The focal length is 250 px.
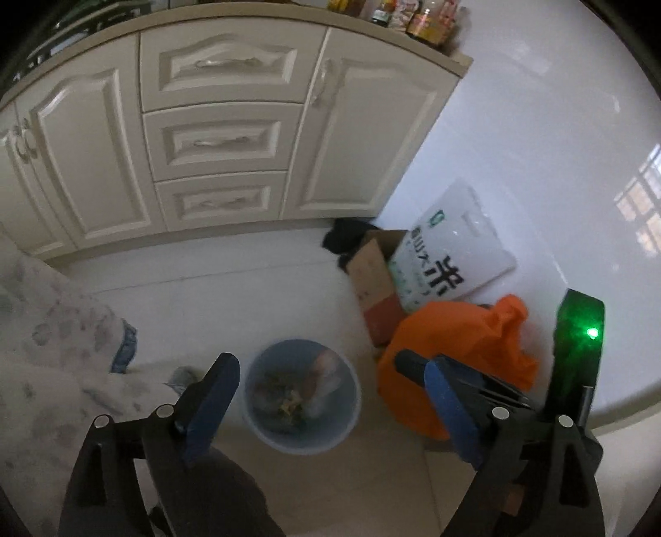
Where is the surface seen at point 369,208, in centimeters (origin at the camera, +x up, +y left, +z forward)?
(27.1, -15.2, 86.6)

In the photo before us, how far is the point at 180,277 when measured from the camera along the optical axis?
72.0 centimetres

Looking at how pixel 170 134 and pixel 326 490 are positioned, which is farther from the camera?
pixel 326 490

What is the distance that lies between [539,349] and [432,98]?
63.8cm

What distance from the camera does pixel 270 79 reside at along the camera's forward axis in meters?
0.394

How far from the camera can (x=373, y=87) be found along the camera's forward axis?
453mm

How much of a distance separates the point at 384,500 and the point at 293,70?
1071mm

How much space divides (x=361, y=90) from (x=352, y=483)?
96.9 centimetres

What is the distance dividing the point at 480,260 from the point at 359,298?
42.1cm

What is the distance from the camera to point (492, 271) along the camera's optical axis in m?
0.474

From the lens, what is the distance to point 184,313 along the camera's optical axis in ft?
2.224

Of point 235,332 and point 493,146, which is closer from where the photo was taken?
point 493,146

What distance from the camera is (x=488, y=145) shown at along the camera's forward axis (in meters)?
0.451

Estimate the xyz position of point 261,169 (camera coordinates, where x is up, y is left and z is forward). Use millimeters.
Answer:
(301, 162, 613)

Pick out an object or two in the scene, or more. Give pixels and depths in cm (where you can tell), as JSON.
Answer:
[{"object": "blue bin", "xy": [301, 392]}, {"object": "orange bag", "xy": [454, 343]}, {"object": "white sack", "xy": [450, 256], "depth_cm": 56.5}, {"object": "tablecloth", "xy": [53, 351]}]

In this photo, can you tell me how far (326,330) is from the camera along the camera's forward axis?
2.522 feet

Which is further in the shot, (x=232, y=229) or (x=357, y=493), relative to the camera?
(x=232, y=229)

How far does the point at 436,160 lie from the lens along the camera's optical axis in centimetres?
61.5
